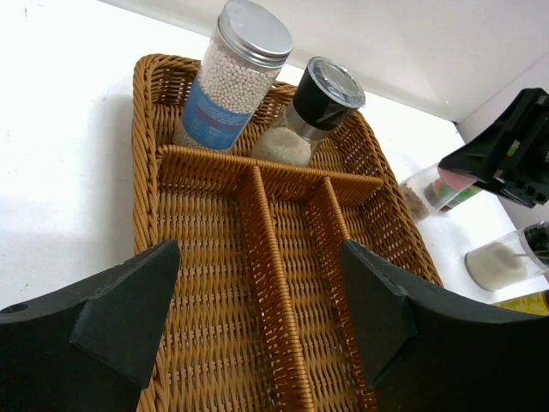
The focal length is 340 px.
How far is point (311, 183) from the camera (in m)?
0.357
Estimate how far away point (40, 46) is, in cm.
34.2
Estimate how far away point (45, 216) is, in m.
0.261
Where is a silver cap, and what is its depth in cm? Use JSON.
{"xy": [252, 32], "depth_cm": 23.8}
